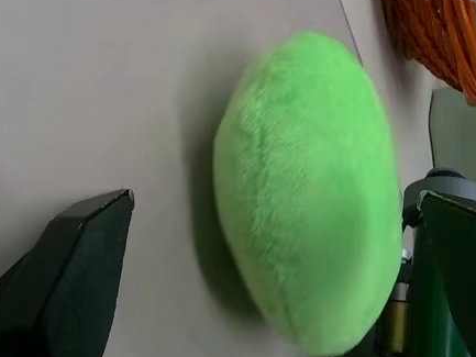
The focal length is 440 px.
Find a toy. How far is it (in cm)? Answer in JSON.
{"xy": [310, 193], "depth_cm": 11.2}
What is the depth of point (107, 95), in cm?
9.9
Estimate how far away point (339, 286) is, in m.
0.120
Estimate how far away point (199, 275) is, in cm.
12.3
